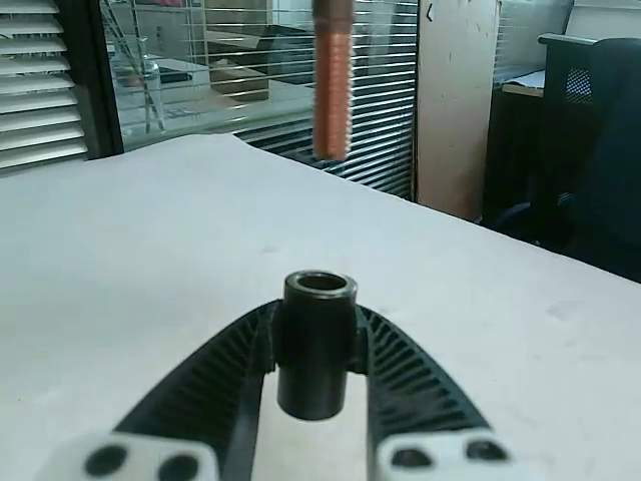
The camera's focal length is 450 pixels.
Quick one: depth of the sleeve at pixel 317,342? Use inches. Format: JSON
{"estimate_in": 4.8}
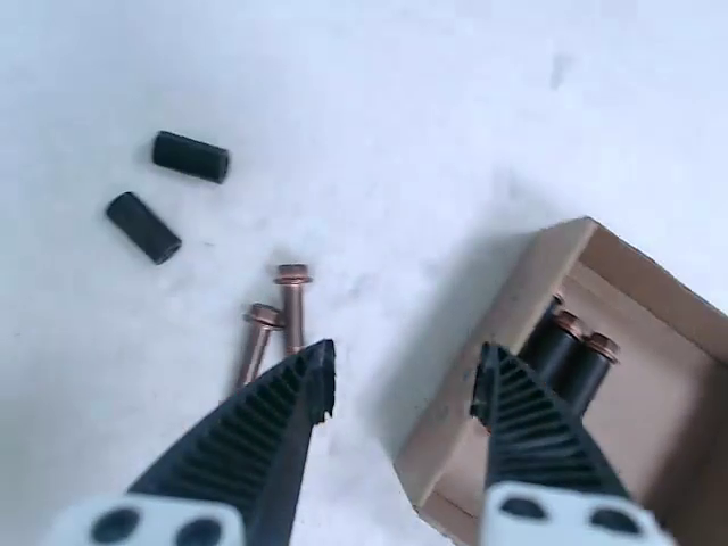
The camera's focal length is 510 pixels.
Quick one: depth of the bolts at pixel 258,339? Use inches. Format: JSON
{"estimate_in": 9.8}
